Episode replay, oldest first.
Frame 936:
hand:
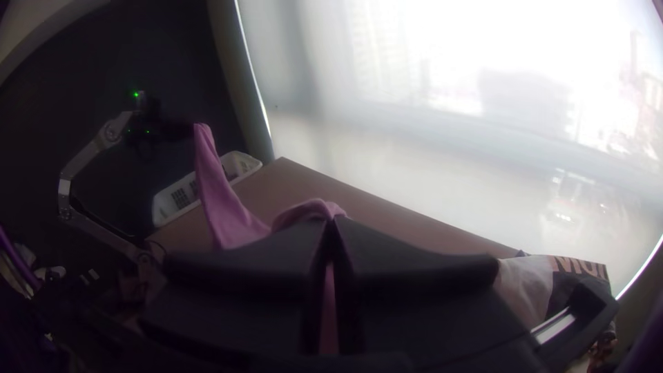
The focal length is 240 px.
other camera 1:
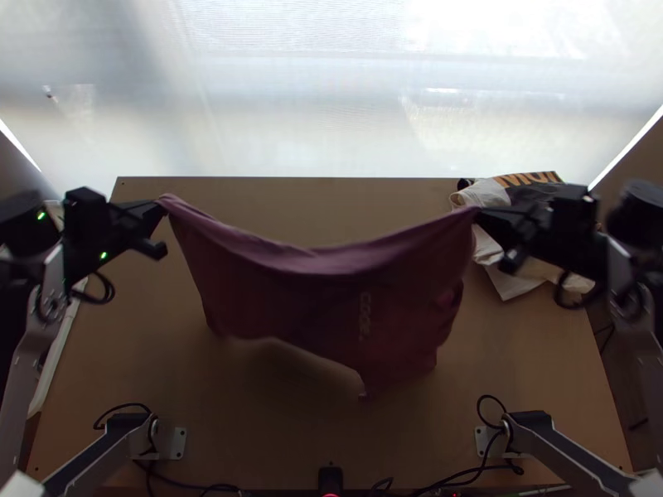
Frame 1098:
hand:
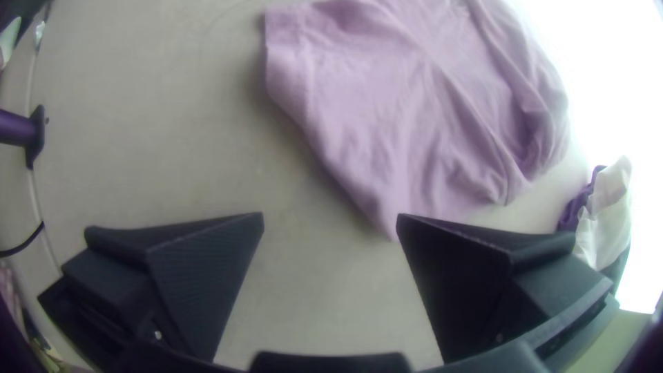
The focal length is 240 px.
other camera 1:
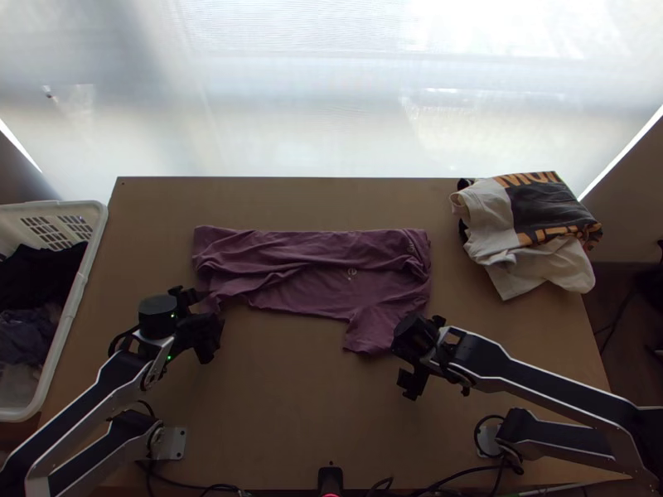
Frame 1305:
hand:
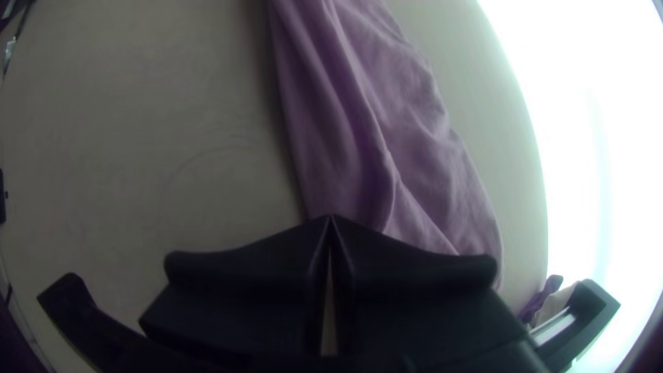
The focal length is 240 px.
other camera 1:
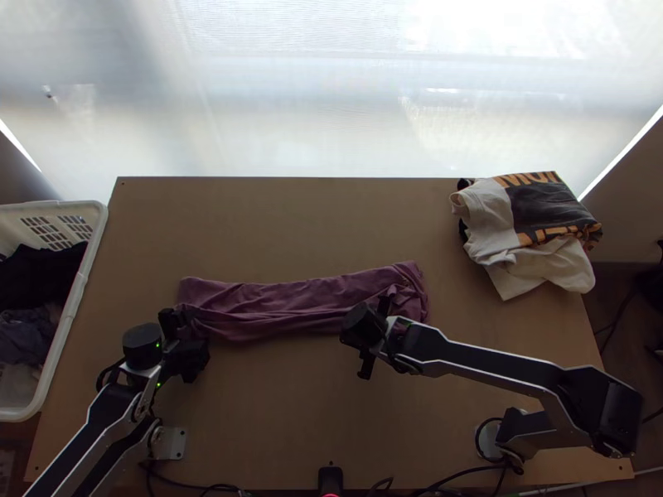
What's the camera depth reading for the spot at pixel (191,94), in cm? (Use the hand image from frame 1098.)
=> 12.3 cm
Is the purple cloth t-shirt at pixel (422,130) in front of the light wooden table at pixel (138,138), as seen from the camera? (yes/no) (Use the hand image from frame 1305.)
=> no
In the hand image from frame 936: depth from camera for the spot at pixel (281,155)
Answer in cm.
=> 140.6 cm
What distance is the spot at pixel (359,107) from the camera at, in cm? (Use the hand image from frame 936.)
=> 78.6 cm
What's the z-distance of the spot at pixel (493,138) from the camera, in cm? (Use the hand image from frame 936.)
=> 48.7 cm
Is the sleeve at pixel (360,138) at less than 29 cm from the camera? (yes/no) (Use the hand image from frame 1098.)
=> yes
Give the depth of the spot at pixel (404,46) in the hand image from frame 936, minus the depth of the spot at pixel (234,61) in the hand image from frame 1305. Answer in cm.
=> 43.0 cm
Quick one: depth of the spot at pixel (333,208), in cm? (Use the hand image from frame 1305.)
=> 12.2 cm
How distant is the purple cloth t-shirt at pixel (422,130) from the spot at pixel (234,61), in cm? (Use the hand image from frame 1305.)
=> 13.1 cm
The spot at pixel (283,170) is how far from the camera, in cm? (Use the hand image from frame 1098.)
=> 13.2 cm
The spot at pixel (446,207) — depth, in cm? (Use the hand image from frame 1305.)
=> 14.3 cm
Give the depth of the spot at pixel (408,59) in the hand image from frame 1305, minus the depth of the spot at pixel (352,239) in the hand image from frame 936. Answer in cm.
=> 9.4 cm
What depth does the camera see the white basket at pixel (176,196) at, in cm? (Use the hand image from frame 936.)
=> 106.7 cm
